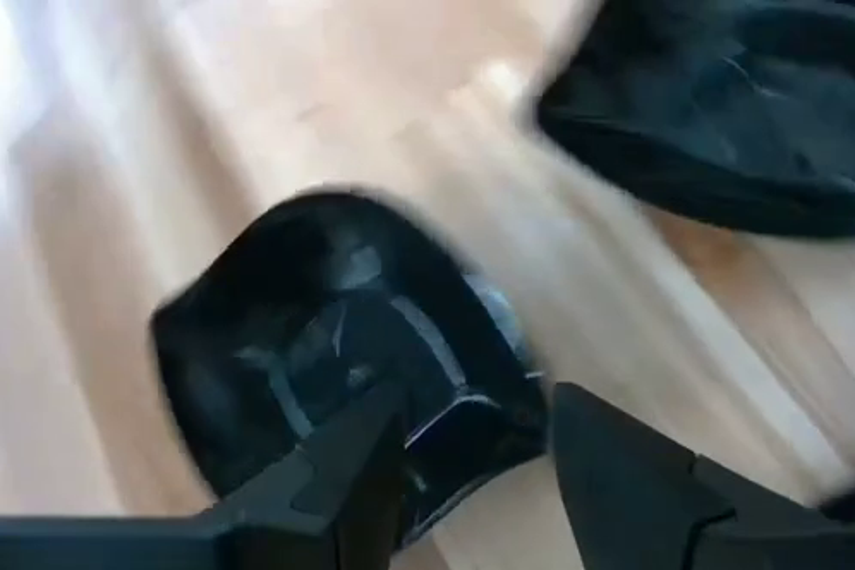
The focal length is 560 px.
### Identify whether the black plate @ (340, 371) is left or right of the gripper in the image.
It's left for the black plate @ (340, 371).

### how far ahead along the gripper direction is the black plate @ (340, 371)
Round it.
1 in.

